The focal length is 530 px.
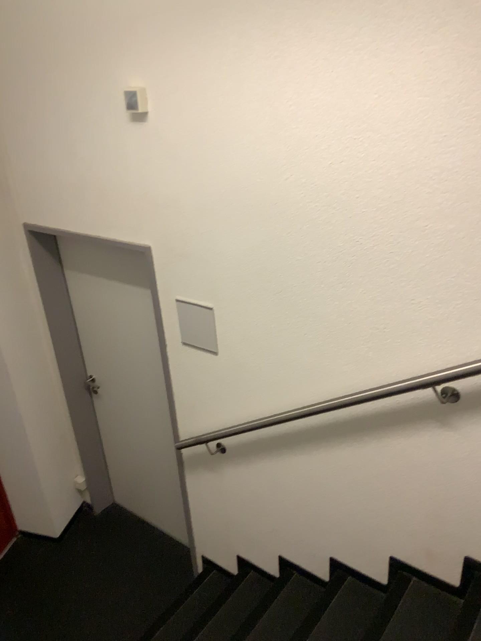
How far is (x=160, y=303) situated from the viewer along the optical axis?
2.38 metres

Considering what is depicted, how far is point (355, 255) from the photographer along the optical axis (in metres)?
1.70

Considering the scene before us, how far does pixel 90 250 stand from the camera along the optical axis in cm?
283

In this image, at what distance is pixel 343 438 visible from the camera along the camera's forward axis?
203 centimetres

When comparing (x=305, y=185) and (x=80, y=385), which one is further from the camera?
(x=80, y=385)

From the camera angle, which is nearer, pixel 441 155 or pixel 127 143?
pixel 441 155

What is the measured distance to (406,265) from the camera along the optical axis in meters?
1.60

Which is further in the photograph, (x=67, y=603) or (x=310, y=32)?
(x=67, y=603)

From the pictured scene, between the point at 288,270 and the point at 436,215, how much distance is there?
0.56 m

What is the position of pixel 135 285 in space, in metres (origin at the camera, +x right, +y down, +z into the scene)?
(-0.53, -0.14, 2.69)

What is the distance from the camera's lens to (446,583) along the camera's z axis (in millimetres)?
1944

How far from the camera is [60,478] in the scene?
134 inches

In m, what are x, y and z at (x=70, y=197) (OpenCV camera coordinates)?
(-0.80, -0.55, 2.52)

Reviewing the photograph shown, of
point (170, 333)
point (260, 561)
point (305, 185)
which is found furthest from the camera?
point (260, 561)

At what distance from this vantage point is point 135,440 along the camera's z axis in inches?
129

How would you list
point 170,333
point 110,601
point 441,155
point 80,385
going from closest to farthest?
point 441,155 < point 170,333 < point 110,601 < point 80,385

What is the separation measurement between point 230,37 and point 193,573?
273cm

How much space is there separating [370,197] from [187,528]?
2.17 metres

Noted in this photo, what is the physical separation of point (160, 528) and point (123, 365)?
3.77 feet

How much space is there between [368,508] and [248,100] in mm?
1570

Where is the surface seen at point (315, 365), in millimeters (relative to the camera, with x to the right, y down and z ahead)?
(283, 194, 1972)

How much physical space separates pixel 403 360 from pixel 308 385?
418mm

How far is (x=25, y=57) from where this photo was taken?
7.70 ft
